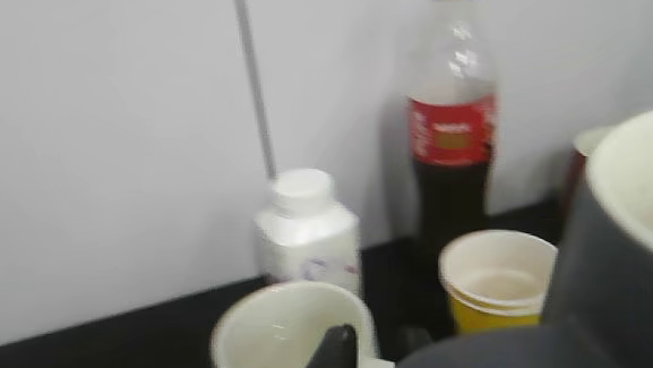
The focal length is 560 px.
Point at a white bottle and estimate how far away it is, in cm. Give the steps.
Position in the image: (308, 231)
Edge pixels: (258, 231), (358, 231)
Span in pixels = 358 - 258 = 100 px
Real span ≈ 7.9 cm
Distance = focal length · real span / span in pixels = 560 · 7.9 / 100 = 44.2 cm
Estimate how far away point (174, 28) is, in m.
0.406
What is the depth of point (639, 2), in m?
0.534
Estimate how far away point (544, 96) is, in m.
0.545
